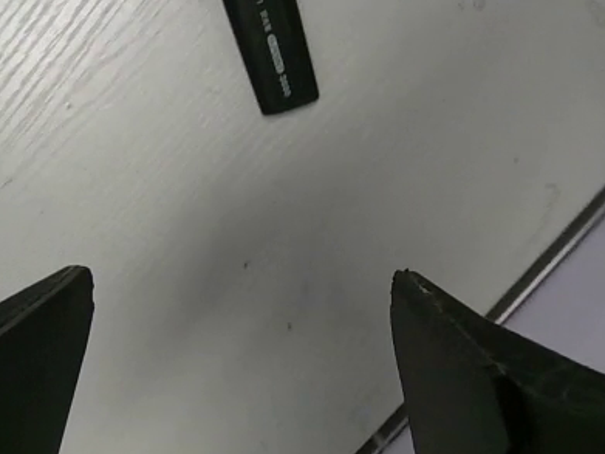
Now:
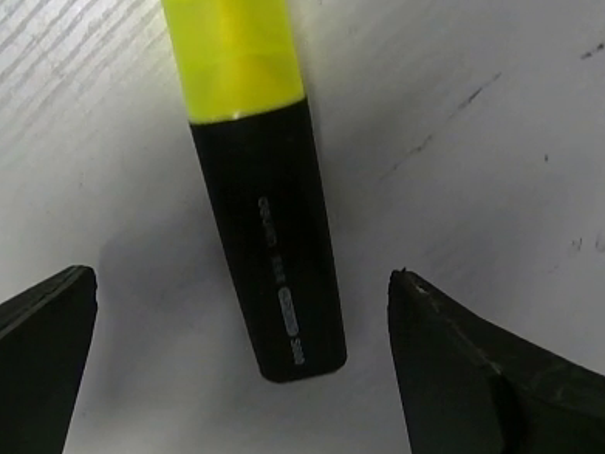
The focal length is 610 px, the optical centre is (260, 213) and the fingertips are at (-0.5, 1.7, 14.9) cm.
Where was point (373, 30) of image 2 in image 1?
out of view
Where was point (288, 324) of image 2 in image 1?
[276, 63]
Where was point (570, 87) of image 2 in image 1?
out of view
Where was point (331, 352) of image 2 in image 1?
[306, 84]
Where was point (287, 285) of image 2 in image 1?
[272, 33]
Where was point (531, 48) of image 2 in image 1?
out of view
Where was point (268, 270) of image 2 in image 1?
[258, 20]
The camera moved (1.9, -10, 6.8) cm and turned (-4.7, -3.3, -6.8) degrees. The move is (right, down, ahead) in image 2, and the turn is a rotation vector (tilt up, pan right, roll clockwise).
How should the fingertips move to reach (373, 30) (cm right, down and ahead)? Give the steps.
In image 1: out of view, so can't triangulate
Depth ≈ 14.2 cm
Right of the camera = (x − centre x) × depth ÷ focal length = (373 − 260) × 14.2 ÷ 610 = 2.6 cm
Down from the camera = (y − centre y) × depth ÷ focal length = (30 − 213) × 14.2 ÷ 610 = -4.3 cm
From the fingertips = (right, down, depth) − fingertips = (2.6, -4.3, 14.2) − (-0.5, 1.7, 14.9) = (3.1, -6.0, -0.7) cm
Would the fingertips close on that exact spot? no
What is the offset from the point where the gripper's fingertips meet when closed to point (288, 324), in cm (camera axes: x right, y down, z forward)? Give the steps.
In image 1: (276, 63)
Lens distortion: small
Corrected for the turn = (276, 63) rotated by (4.7, 3.3, 6.8) degrees = (333, 13)
Disparity in y = 13 − 324 = -311 px
Pixels from centre = 13 − 213 = -200 px
Depth = (focal length × move down − pixels from centre × move ahead) ÷ disparity = (610 × (-10) − (-200) × 6.8) ÷ (-311) = (-6100 − (-1360)) ÷ (-311) = -4740 ÷ (-311) = 15.2 cm
Right of the camera = (x − centre x) × depth ÷ focal length = (288 − 260) × 15.2 ÷ 610 = 0.7 cm
Down from the camera = (y − centre y) × depth ÷ focal length = (324 − 213) × 15.2 ÷ 610 = 2.8 cm
From the fingertips = (right, down, depth) − fingertips = (0.7, 2.8, 15.2) − (-0.5, 1.7, 14.9) = (1.2, 1.1, 0.3) cm
Would the fingertips close on that exact spot? yes
